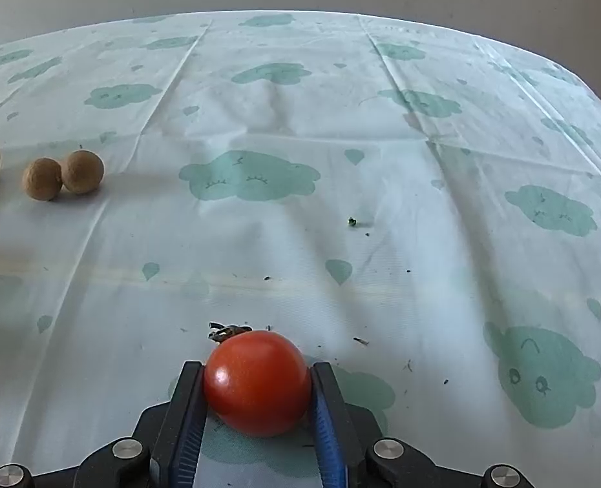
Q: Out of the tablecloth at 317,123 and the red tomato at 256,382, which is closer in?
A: The red tomato
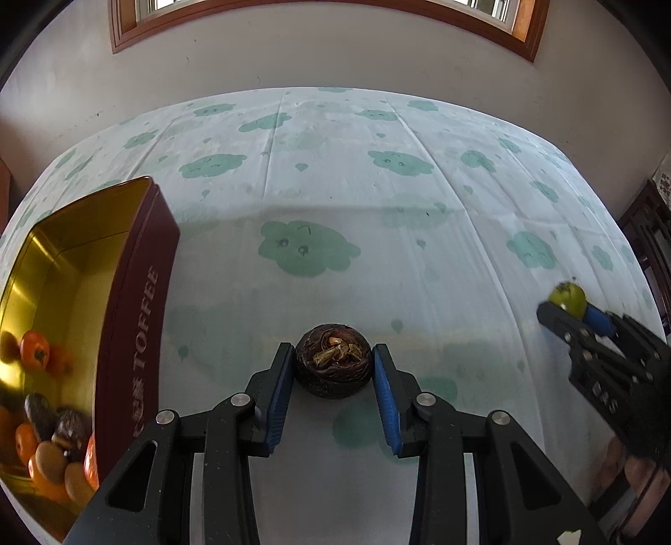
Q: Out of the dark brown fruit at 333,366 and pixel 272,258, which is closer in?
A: The dark brown fruit at 333,366
